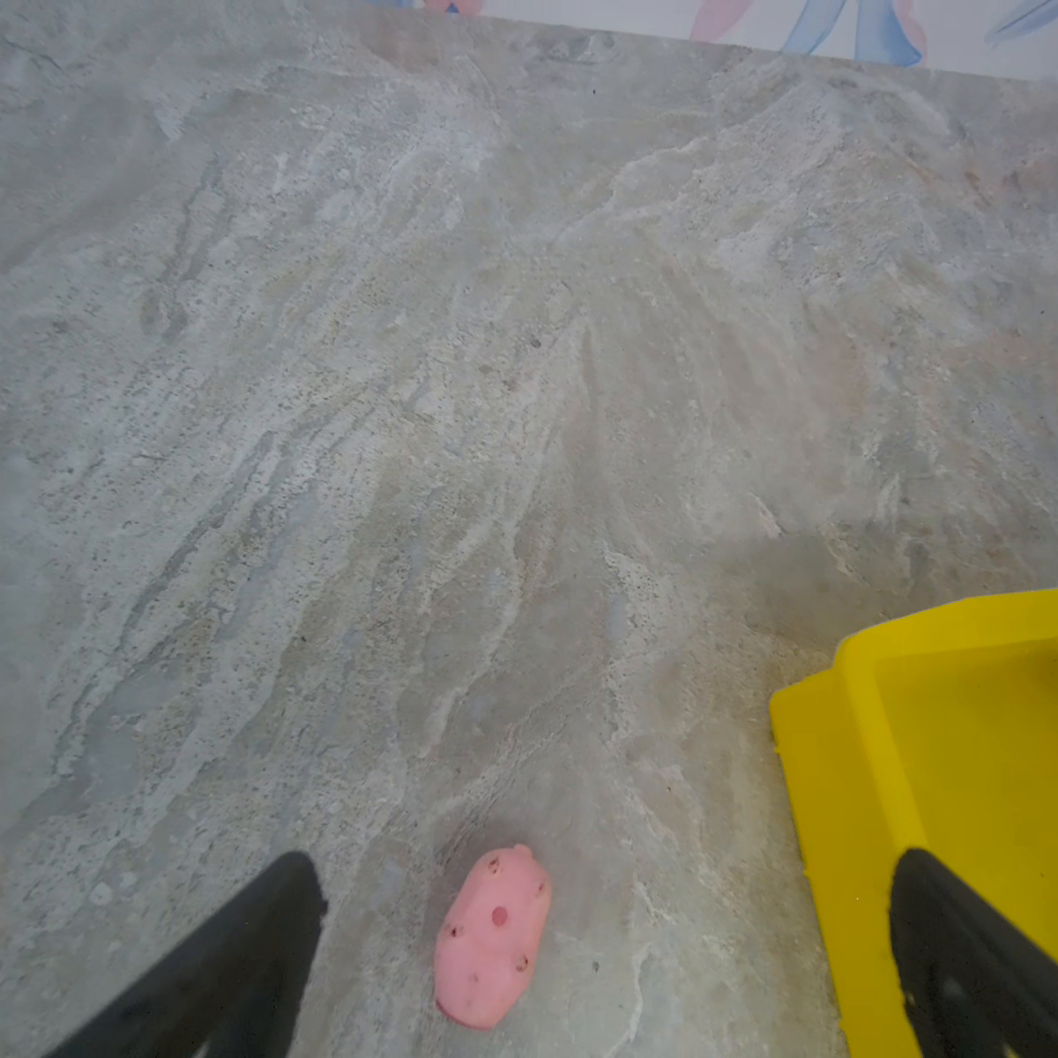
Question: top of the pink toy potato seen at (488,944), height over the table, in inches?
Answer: 1.2 in

